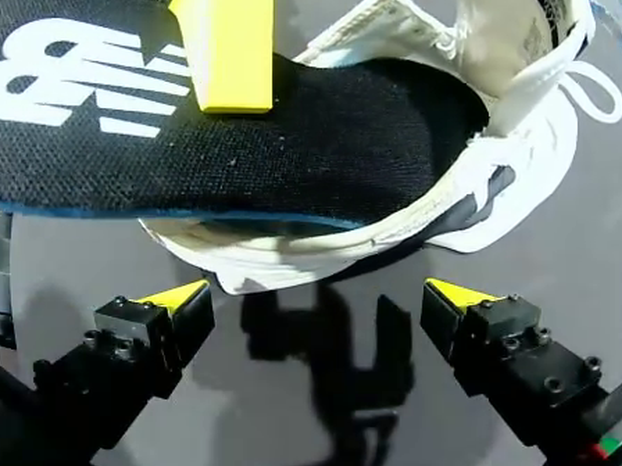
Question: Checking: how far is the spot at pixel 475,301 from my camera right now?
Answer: Around 8.4 centimeters

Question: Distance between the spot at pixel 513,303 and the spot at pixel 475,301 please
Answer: Around 1.5 centimeters

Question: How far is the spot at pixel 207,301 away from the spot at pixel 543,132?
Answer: Around 20.0 centimeters

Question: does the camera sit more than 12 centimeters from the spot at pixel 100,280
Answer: Yes

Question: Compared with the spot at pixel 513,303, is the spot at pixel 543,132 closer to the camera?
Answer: No

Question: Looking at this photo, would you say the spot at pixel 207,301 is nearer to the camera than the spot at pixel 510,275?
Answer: Yes

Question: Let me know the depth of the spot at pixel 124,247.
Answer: Around 19.0 centimeters

